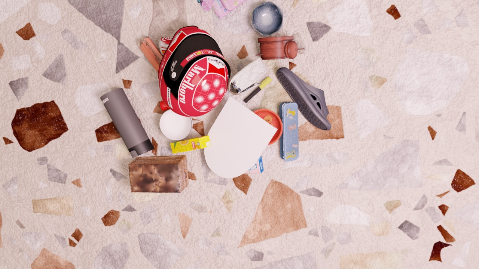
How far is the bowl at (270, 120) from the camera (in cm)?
120.1
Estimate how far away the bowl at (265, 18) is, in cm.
115.6
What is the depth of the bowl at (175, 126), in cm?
120.8
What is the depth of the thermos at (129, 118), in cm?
120.4
